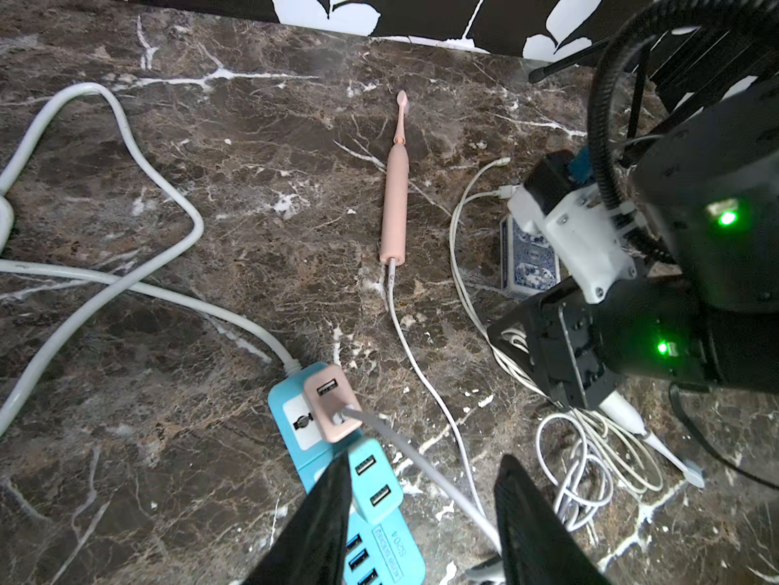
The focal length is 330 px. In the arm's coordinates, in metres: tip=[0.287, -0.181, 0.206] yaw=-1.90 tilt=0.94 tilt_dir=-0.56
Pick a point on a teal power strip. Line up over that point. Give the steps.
Teal power strip: at (388, 506)
Spot straight below the gripper: (358, 458)
Offset right in the image ≈ 0.019 m
Offset up in the image ≈ -0.024 m
Image right, in the arm's axes = (cos(yaw), sin(yaw)) = (cos(-1.90), sin(-1.90)) = (-0.323, -0.946)
Image up, in the arm's axes = (-sin(yaw), cos(yaw)) = (0.946, -0.323)
Move = offset right × image right + offset up × image up = 0.019 × (-0.323, -0.946) + (-0.024) × (0.946, -0.323) = (-0.029, -0.010) m
New position = tip + move = (0.287, -0.181) + (-0.029, -0.010) = (0.258, -0.191) m
Length of the move = √((-0.029)² + (-0.010)²) = 0.031 m
Lined up before the move (within 0.02 m)? 0.031 ≥ 0.02, so no
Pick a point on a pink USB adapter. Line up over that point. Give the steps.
Pink USB adapter: at (330, 404)
Spot straight below the gripper: (358, 458)
Offset right in the image ≈ -0.020 m
Offset up in the image ≈ 0.027 m
Image right, in the arm's axes = (cos(yaw), sin(yaw)) = (cos(-1.90), sin(-1.90)) = (-0.323, -0.946)
Image up, in the arm's axes = (-sin(yaw), cos(yaw)) = (0.946, -0.323)
Move = offset right × image right + offset up × image up = -0.020 × (-0.323, -0.946) + 0.027 × (0.946, -0.323) = (0.032, 0.010) m
New position = tip + move = (0.287, -0.181) + (0.032, 0.010) = (0.319, -0.171) m
Length of the move = √(0.032² + 0.010²) = 0.034 m
Lined up before the move (within 0.02 m)? 0.034 ≥ 0.02, so no
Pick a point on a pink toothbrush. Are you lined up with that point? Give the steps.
Pink toothbrush: at (395, 213)
Spot straight below the gripper: (358, 458)
Offset right in the image ≈ 0.028 m
Offset up in the image ≈ 0.207 m
Image right, in the arm's axes = (cos(yaw), sin(yaw)) = (cos(-1.90), sin(-1.90)) = (-0.323, -0.946)
Image up, in the arm's axes = (-sin(yaw), cos(yaw)) = (0.946, -0.323)
Move = offset right × image right + offset up × image up = 0.028 × (-0.323, -0.946) + 0.207 × (0.946, -0.323) = (0.187, -0.093) m
New position = tip + move = (0.287, -0.181) + (0.187, -0.093) = (0.474, -0.274) m
Length of the move = √(0.187² + (-0.093)²) = 0.209 m
Lined up (within 0.02 m)? 0.209 ≥ 0.02, so no
